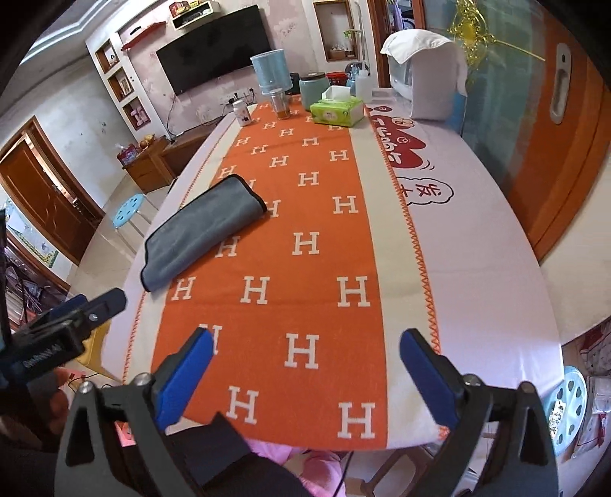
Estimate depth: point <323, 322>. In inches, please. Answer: 11.9 in
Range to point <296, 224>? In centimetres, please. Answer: 40.7 cm
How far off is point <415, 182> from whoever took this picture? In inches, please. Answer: 16.2 in
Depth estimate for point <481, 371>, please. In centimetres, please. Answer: 21.4 cm
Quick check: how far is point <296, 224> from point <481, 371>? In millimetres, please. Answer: 375 mm
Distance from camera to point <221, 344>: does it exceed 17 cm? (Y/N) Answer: Y
